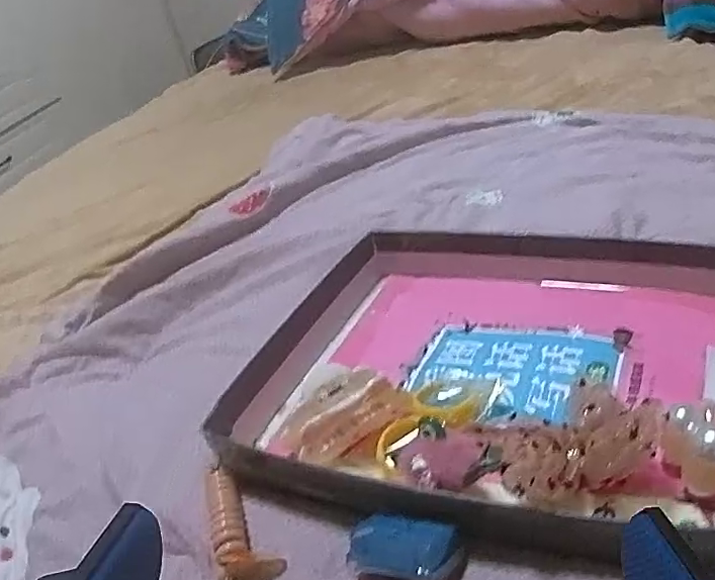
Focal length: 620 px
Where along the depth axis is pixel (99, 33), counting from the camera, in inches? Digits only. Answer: 95.8
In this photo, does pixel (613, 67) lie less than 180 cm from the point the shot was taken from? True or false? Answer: True
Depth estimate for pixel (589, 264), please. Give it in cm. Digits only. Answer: 41.5
